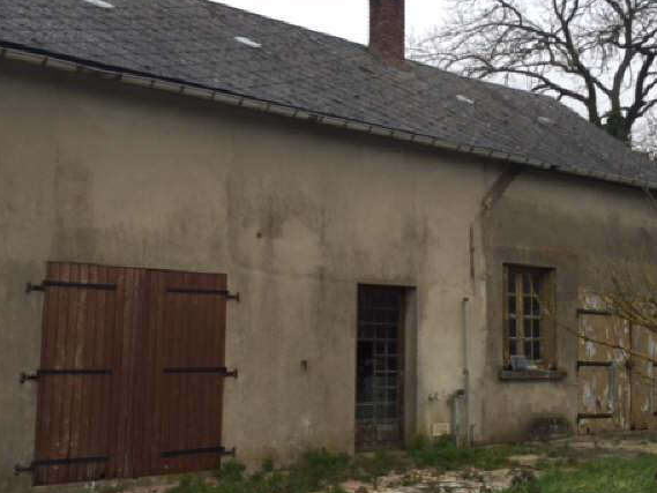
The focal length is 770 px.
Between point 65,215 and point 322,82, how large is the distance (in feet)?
13.3

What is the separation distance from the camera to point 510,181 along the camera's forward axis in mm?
10340

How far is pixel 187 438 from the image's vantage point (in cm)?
747

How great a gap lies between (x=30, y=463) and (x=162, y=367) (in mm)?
1410

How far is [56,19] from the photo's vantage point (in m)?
7.97

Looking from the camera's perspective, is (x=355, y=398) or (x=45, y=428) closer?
(x=45, y=428)

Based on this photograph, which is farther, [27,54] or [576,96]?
[576,96]

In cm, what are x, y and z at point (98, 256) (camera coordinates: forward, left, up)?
(718, 213, -10)

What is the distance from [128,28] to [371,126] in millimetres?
2932

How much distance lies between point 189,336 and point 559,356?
5555 mm

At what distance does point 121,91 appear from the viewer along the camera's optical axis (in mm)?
7451

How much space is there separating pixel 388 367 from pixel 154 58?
4501mm

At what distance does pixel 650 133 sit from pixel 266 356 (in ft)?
50.1

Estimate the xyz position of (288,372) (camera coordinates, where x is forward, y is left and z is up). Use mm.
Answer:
(8208, 432, -1349)

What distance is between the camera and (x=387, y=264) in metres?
9.12

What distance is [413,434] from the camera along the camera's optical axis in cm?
918

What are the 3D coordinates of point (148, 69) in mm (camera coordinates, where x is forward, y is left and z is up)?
(7595, 1764, 1731)

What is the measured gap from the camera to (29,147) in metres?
6.94

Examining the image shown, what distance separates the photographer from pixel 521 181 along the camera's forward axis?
10.5 metres

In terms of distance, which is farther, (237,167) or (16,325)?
(237,167)

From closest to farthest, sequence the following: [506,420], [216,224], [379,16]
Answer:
[216,224] < [506,420] < [379,16]

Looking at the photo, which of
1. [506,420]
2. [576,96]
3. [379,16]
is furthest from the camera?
[576,96]

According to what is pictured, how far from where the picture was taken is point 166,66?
26.1 ft
